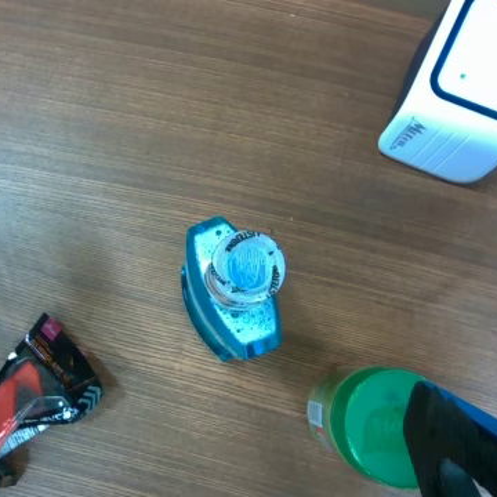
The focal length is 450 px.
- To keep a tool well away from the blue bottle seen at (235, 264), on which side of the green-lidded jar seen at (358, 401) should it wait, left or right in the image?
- Right
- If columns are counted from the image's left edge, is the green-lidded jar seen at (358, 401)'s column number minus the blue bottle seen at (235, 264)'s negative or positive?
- Positive
